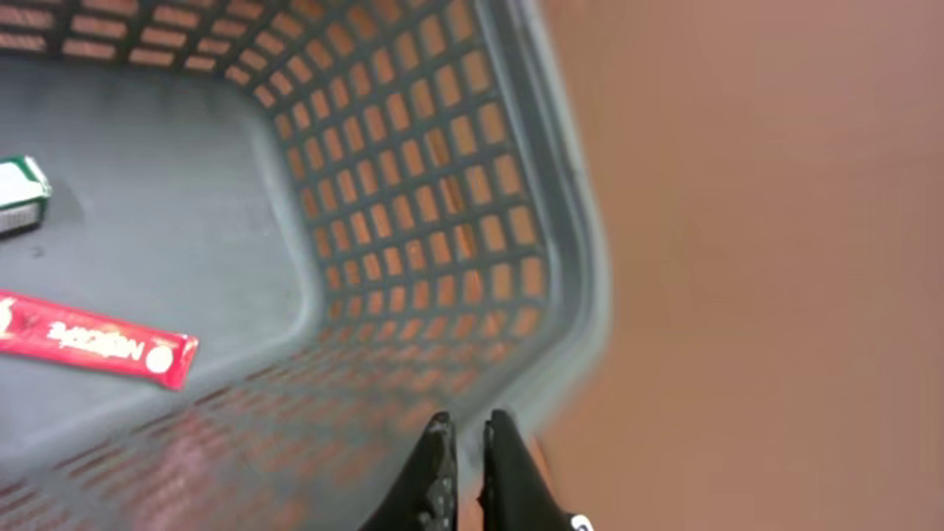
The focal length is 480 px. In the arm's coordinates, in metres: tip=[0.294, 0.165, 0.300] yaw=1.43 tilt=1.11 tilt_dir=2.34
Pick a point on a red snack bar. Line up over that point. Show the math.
Red snack bar: pixel (53, 332)
Where the gripper would land: (76, 425)
Offset right in the picture ≈ -0.022 m
Offset up in the picture ≈ 0.047 m
Picture right, in the arm's axes = (cos(yaw), sin(yaw)) = (cos(1.43), sin(1.43)) = (0.140, 0.990)
Picture up, in the arm's axes = (-sin(yaw), cos(yaw)) = (-0.990, 0.140)
Move = offset right × picture right + offset up × picture up = -0.022 × (0.140, 0.990) + 0.047 × (-0.990, 0.140) = (-0.050, -0.015) m
Target = tip + move = (0.294, 0.165) + (-0.050, -0.015) = (0.244, 0.150) m
Length of the move = √((-0.050)² + (-0.015)²) = 0.052 m
Lined up before moving (within 0.02 m)? 0.052 ≥ 0.02, so no
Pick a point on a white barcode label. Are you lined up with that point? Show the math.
White barcode label: pixel (21, 216)
Where the gripper would land: (76, 425)
Offset right in the picture ≈ -0.049 m
Offset up in the picture ≈ 0.104 m
Picture right, in the arm's axes = (cos(yaw), sin(yaw)) = (cos(1.43), sin(1.43)) = (0.140, 0.990)
Picture up, in the arm's axes = (-sin(yaw), cos(yaw)) = (-0.990, 0.140)
Move = offset right × picture right + offset up × picture up = -0.049 × (0.140, 0.990) + 0.104 × (-0.990, 0.140) = (-0.110, -0.034) m
Target = tip + move = (0.294, 0.165) + (-0.110, -0.034) = (0.184, 0.131) m
Length of the move = √((-0.110)² + (-0.034)²) = 0.115 m
Lined up (within 0.02 m)? 0.115 ≥ 0.02, so no
